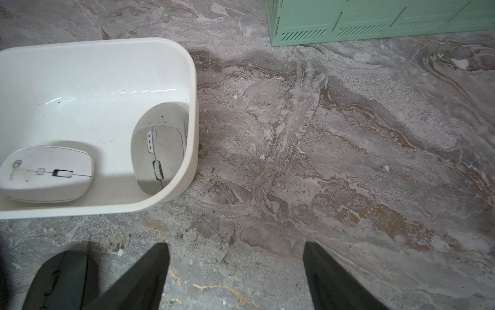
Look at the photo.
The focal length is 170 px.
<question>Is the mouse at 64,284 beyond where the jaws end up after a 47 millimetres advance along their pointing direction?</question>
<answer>No.</answer>
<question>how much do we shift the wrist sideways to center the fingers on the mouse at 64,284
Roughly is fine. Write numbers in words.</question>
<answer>Left by one hundred sixty millimetres.</answer>
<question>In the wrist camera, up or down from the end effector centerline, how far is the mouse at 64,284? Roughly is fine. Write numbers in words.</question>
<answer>Down by eighty-five millimetres.</answer>
